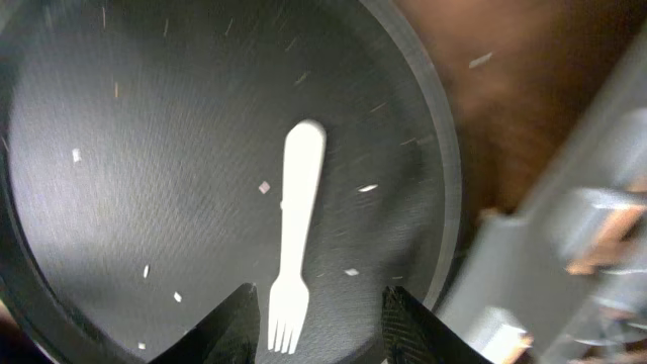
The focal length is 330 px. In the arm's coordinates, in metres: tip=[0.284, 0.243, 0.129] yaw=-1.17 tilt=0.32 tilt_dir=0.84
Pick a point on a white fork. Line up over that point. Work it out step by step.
White fork: at (306, 135)
Spot straight below the gripper: (348, 203)
Error right in the image ≈ -0.029 m
Error up in the image ≈ 0.046 m
Image right, in the arm's axes = (cos(yaw), sin(yaw)) = (cos(-1.17), sin(-1.17)) = (0.390, -0.921)
Image up, in the arm's axes = (-sin(yaw), cos(yaw)) = (0.921, 0.390)
Move = error right · image right + error up · image up = -0.029 · (0.390, -0.921) + 0.046 · (0.921, 0.390) = (0.031, 0.045) m
New position = tip + move = (0.284, 0.243) + (0.031, 0.045) = (0.315, 0.288) m
Length of the move = √(0.031² + 0.045²) = 0.055 m
Lined up to begin with (within 0.02 m)? 0.055 ≥ 0.02, so no
